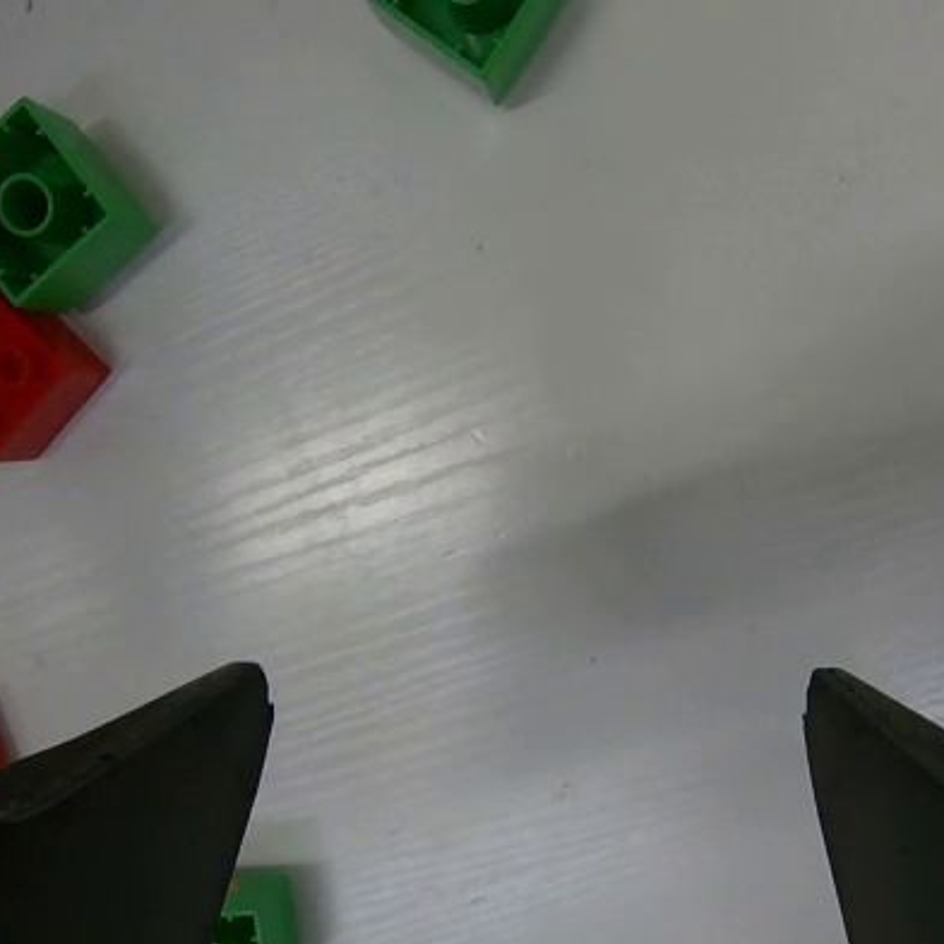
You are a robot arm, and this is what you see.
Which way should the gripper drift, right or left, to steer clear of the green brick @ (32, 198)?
right

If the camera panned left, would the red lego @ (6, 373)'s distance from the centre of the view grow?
no

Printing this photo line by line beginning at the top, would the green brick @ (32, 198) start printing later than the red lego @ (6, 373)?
no

